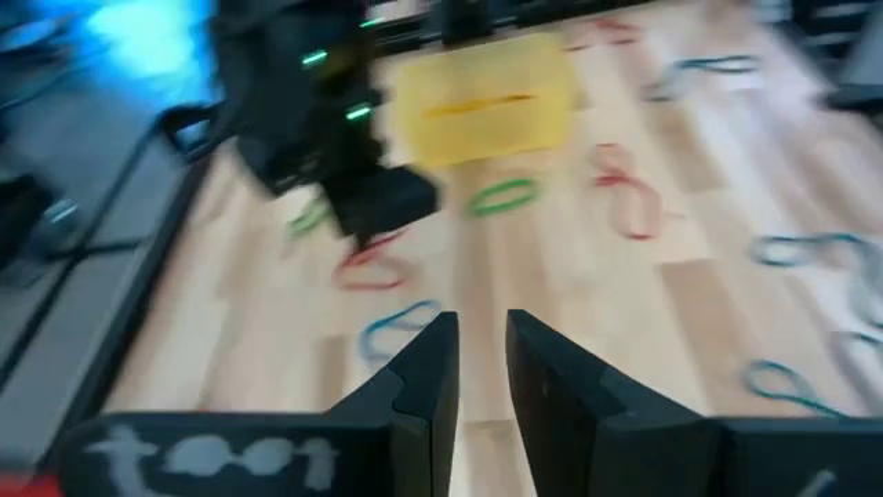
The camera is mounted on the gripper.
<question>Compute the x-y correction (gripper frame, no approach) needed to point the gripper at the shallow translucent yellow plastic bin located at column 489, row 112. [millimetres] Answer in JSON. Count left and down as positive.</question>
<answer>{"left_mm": -33, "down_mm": -35}</answer>
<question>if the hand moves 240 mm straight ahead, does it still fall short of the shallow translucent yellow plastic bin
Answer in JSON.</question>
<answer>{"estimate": true}</answer>
